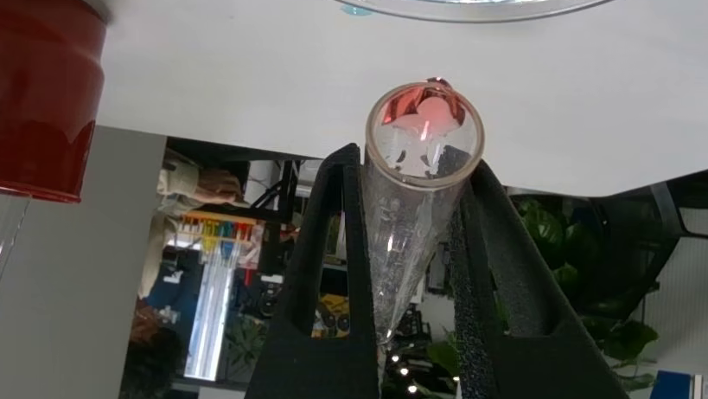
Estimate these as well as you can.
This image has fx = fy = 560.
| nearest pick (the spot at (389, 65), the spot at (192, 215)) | the spot at (389, 65) |
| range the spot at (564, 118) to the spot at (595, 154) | 8.2 cm |
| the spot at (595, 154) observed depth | 38.3 cm |
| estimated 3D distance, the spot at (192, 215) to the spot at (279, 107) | 207.8 cm |
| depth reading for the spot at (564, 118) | 31.6 cm |
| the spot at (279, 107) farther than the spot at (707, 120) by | 11.1 cm |
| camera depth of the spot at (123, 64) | 34.6 cm |
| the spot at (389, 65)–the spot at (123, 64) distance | 17.6 cm |
